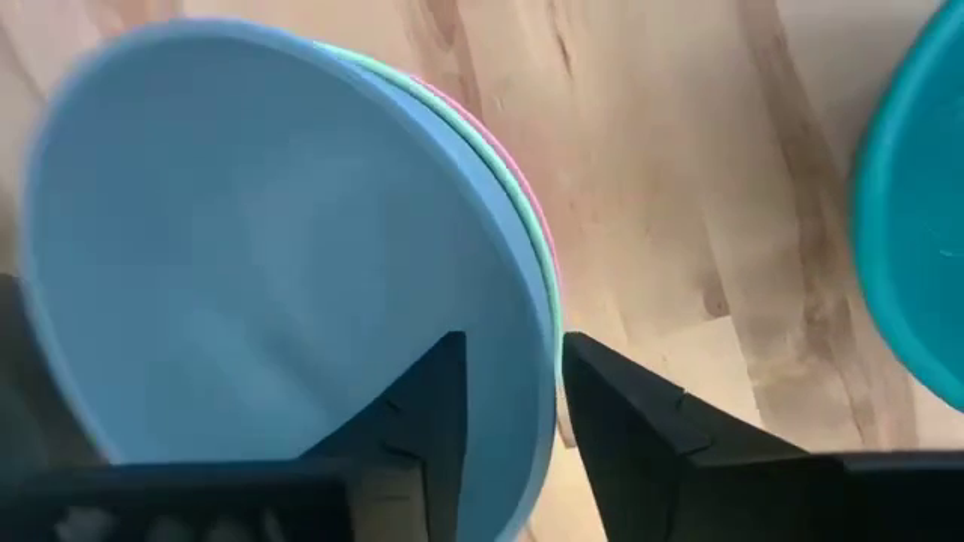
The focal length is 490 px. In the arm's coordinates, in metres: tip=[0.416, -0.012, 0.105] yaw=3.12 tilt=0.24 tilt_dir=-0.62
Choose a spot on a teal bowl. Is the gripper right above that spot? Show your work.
Teal bowl: at (909, 197)
Spot straight below the gripper: (555, 258)
Gap right in the image ≈ 0.129 m
Gap up in the image ≈ 0.029 m
Image right, in the arm's axes = (cos(yaw), sin(yaw)) = (cos(3.12), sin(3.12)) = (-1.000, 0.022)
Image up, in the arm's axes = (-sin(yaw), cos(yaw)) = (-0.022, -1.000)
Move = gap right · image right + gap up · image up = 0.129 · (-1.000, 0.022) + 0.029 · (-0.022, -1.000) = (-0.130, -0.026) m
Goal = tip + move = (0.416, -0.012) + (-0.130, -0.026) = (0.286, -0.038) m
Distance to move = √((-0.130)² + (-0.026)²) = 0.133 m
Lined up (within 0.02 m)? 0.133 ≥ 0.02, so no
